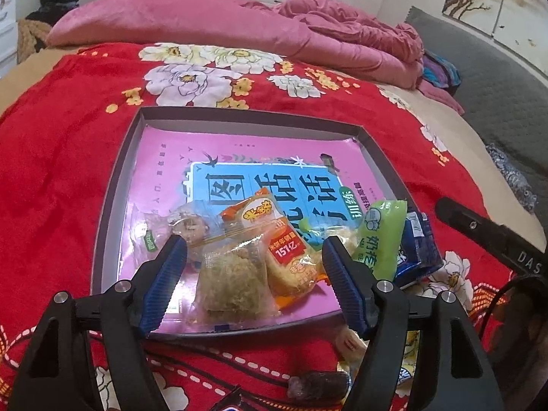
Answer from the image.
[request] Looking at the red label at (285, 247), how wide is it? Answer in cm. Leave out the unit.
[reply] 2.4
